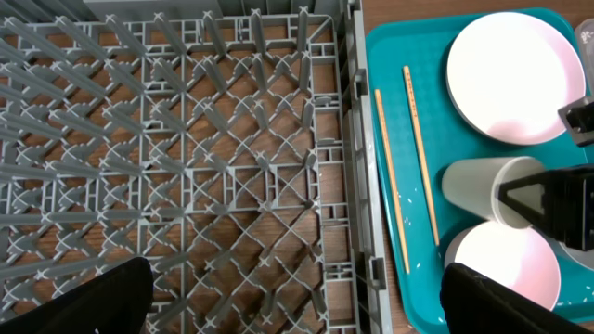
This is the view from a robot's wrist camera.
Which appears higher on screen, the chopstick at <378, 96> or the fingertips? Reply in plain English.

In the picture, the chopstick at <378, 96> appears higher than the fingertips.

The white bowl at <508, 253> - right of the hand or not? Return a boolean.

true

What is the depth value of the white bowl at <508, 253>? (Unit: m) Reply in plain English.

From the viewpoint of this photo, the white bowl at <508, 253> is 0.360 m away.

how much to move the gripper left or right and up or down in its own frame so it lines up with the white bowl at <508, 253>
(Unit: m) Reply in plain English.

To line the gripper up with the white bowl at <508, 253> in its own frame, it should move 0.254 m to the right and 0.179 m down.

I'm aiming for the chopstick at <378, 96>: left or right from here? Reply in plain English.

Relative to the end effector, the chopstick at <378, 96> falls on the right.

